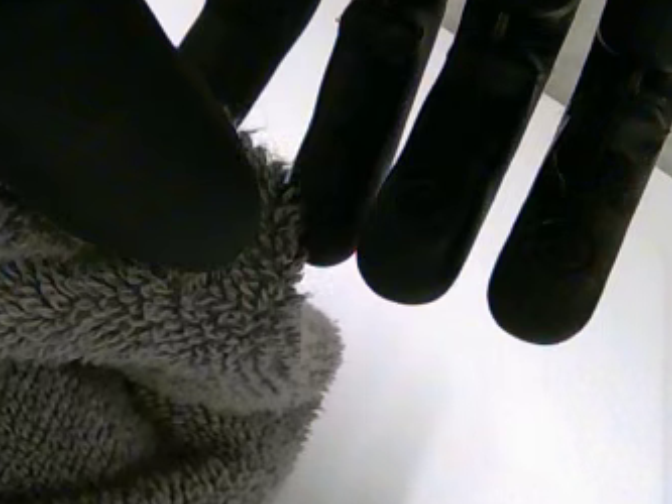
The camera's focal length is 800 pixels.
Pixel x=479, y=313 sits 36.6cm from the camera.
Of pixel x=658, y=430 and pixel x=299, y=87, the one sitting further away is pixel x=299, y=87.
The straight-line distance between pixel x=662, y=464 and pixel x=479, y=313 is 10.4cm.
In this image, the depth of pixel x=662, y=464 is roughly 35.1cm.
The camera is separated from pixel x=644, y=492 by 32.9cm.
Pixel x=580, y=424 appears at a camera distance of 34.2cm.
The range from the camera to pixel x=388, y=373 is 30.4cm.
